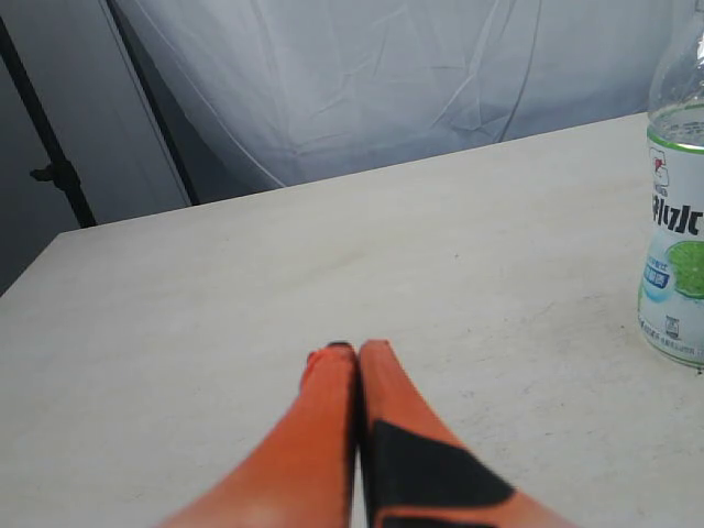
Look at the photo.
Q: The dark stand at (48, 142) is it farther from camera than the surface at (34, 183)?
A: no
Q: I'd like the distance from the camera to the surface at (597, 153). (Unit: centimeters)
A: 63.1 centimetres
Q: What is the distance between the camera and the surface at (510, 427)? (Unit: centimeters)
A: 33.2 centimetres
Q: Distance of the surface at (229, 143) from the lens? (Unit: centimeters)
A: 82.0 centimetres
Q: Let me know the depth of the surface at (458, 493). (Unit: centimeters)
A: 6.4 centimetres
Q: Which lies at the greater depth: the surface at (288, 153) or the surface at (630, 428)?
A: the surface at (288, 153)
